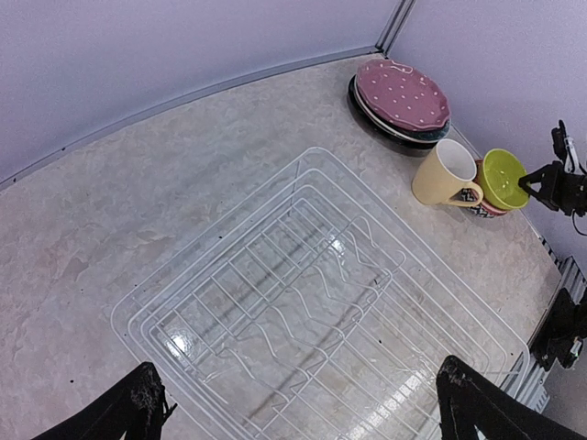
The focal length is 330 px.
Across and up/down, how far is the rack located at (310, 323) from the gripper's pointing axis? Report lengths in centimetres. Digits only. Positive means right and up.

+2.1, -20.9

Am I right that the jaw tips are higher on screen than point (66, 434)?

yes

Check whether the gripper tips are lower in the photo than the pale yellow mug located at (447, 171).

yes

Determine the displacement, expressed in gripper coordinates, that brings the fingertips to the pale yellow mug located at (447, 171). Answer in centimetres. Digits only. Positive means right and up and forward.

+22.8, -4.2, +36.6

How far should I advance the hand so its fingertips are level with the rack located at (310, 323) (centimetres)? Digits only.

24.2

